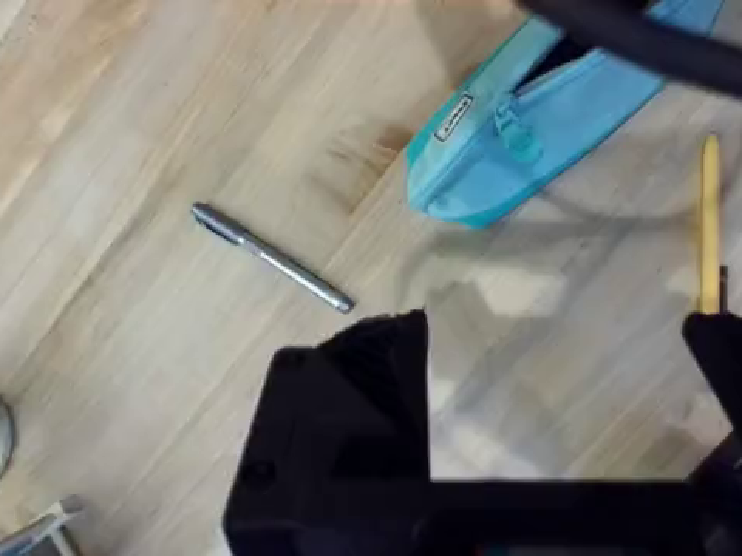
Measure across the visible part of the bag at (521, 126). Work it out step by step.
Actual span ≈ 8.3 cm
Edges: (473, 73), (561, 170)
Apparent span = √((561 − 473)² + (170 − 73)²) = 131 px
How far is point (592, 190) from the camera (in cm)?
37.5
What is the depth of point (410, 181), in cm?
36.1
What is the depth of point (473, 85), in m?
0.351
